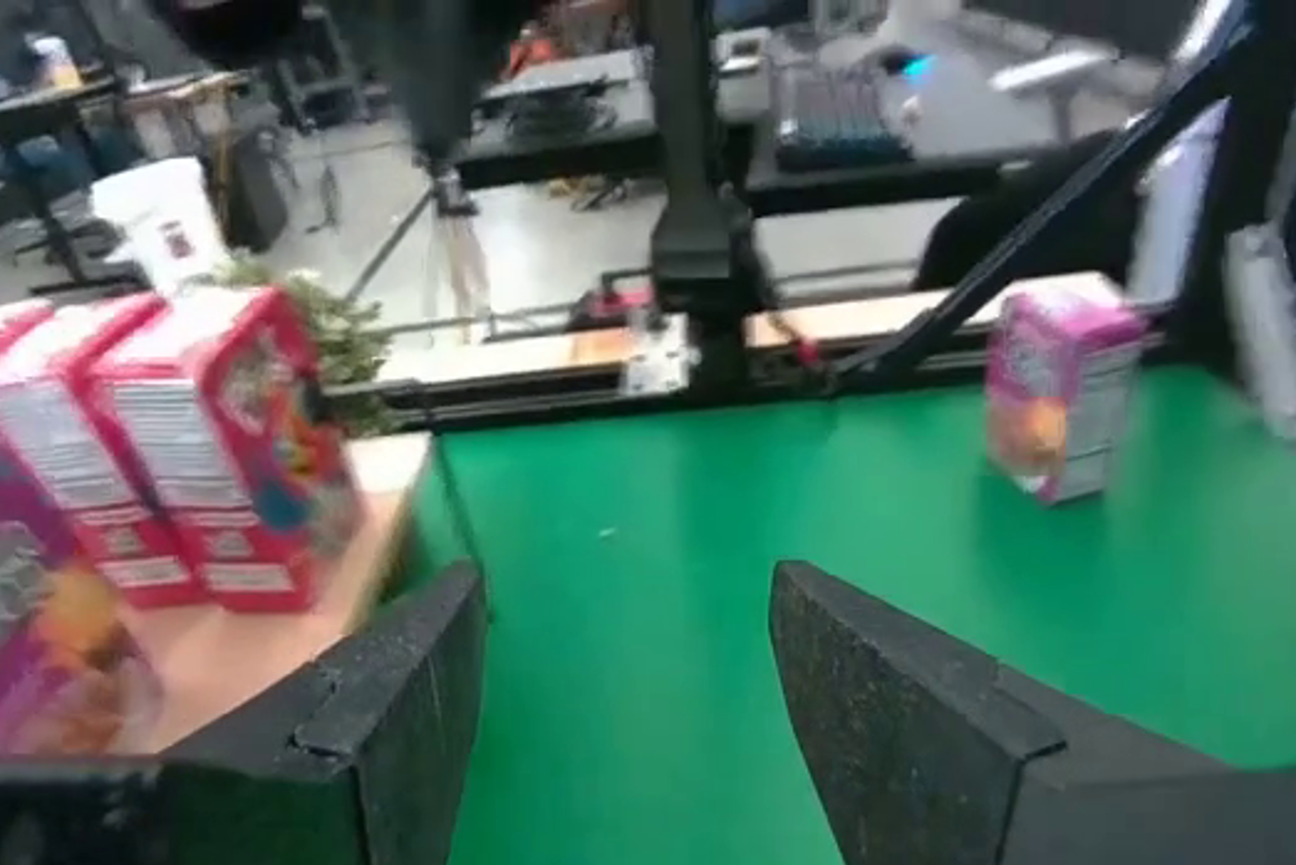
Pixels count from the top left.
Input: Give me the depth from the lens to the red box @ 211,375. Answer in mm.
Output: Maybe 279 millimeters.
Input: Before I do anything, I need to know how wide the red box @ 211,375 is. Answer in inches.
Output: Best guess: 2.9 inches.
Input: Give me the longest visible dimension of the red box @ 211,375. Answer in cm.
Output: About 12.7 centimeters.
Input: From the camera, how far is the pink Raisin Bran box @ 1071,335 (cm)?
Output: Depth: 45.1 centimeters.
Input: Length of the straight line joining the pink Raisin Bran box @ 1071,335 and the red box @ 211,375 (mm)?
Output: Close to 448 millimeters.
